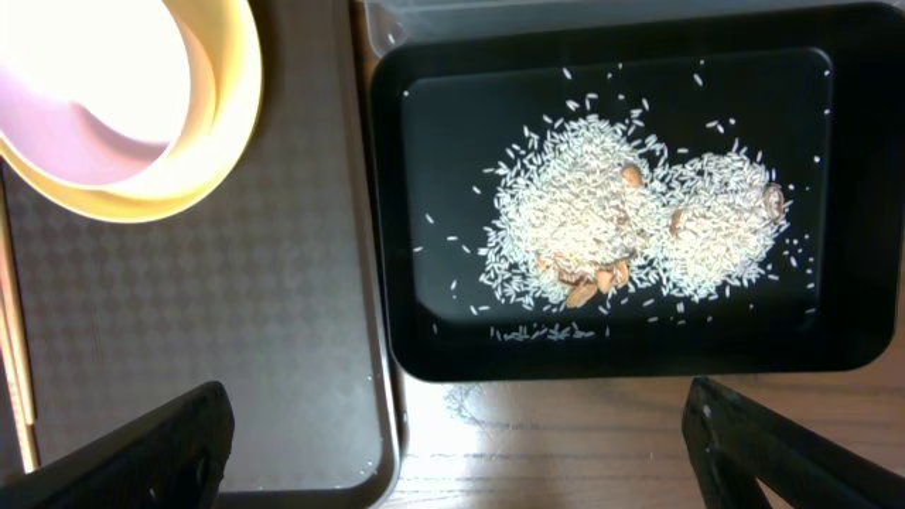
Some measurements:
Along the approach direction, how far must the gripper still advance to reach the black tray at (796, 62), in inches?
8.3 inches
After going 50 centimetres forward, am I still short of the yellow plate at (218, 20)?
no
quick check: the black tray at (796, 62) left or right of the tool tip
right
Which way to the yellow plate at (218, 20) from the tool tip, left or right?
left
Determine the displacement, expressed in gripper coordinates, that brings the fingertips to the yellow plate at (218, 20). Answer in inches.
5.5 inches left / 3.3 inches up / 9.1 inches forward
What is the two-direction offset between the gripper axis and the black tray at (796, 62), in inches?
7.8 inches right / 2.4 inches up
